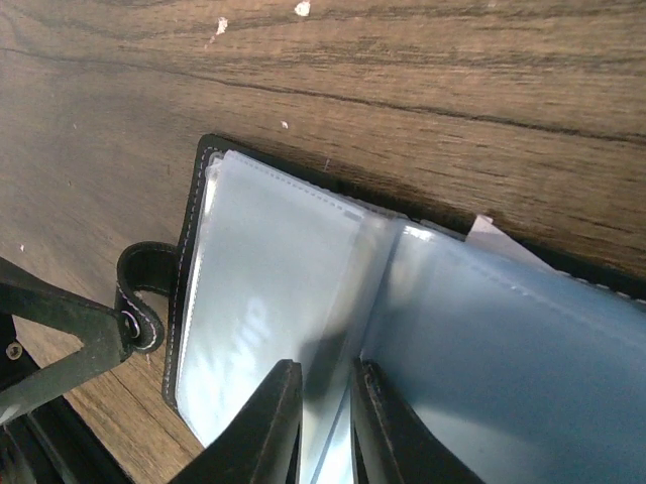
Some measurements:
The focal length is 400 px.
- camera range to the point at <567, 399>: 6.6 centimetres
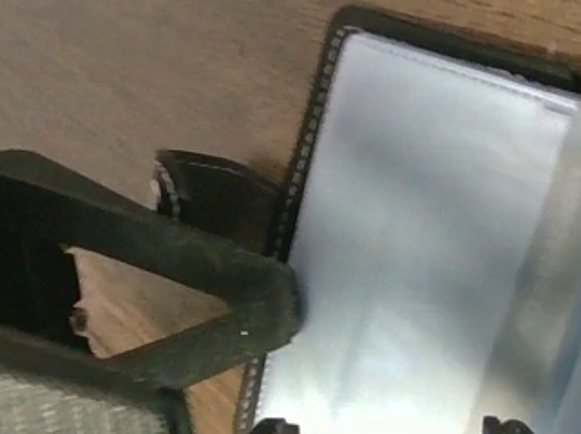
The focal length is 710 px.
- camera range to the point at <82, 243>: 15.1 centimetres
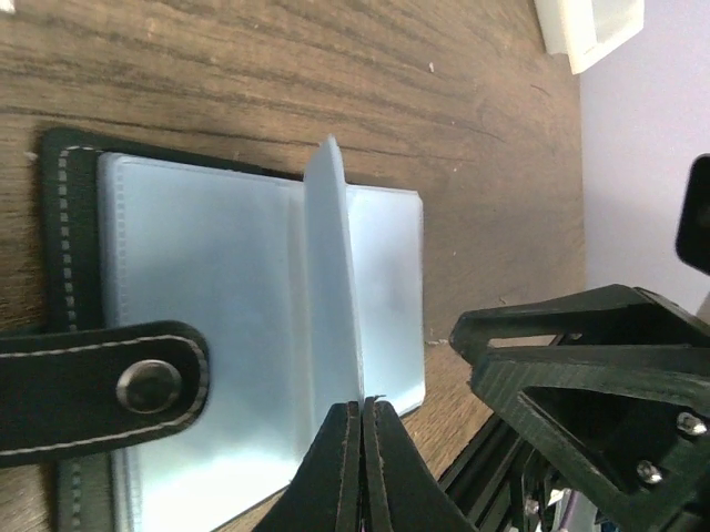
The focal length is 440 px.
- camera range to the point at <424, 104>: 22.7 centimetres
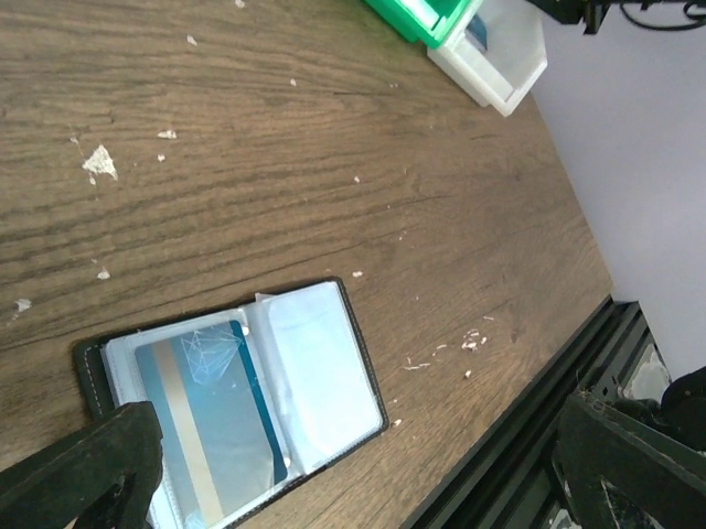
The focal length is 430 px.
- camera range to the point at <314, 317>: 25.7 centimetres
